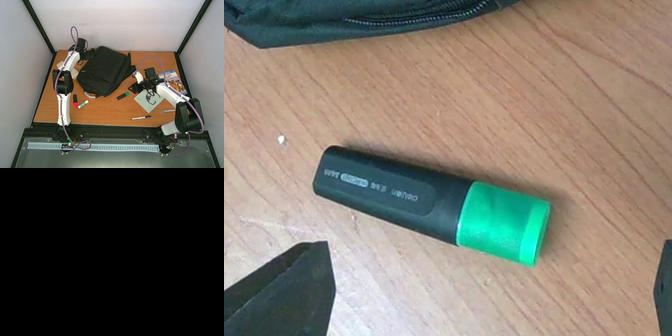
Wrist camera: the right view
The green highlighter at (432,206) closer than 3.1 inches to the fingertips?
no
